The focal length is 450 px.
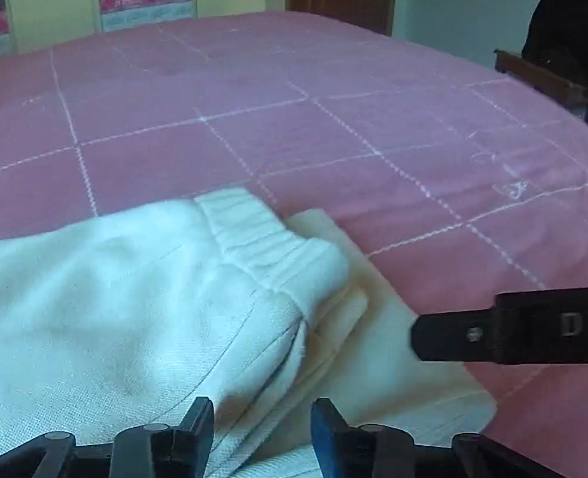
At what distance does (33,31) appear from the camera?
140.2cm

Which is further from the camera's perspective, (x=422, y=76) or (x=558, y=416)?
(x=422, y=76)

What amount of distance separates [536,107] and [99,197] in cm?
71.8

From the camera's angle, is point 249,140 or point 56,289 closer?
point 56,289

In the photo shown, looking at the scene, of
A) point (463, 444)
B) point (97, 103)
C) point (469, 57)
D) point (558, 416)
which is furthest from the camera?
point (469, 57)

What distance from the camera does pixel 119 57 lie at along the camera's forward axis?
837 mm

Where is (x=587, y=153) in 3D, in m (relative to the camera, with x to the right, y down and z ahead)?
(0.456, -0.150, 0.587)

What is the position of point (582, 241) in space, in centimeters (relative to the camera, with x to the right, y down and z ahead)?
(29.7, -0.9, 39.7)

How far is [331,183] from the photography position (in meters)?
0.442

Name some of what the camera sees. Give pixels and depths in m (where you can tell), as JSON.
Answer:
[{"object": "white pants", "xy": [95, 318], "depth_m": 0.240}, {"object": "pink bed", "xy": [322, 127], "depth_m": 0.543}, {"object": "elastic waistband", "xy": [256, 240]}]

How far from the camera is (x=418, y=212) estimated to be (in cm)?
41.2

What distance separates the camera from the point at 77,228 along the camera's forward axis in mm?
305

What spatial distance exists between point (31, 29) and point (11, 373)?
1.720 meters

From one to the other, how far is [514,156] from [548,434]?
41.1 cm

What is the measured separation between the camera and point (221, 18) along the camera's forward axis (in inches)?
46.01

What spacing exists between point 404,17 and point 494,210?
9.418 feet

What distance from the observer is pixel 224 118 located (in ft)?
1.767

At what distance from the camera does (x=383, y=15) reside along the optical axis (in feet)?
9.185
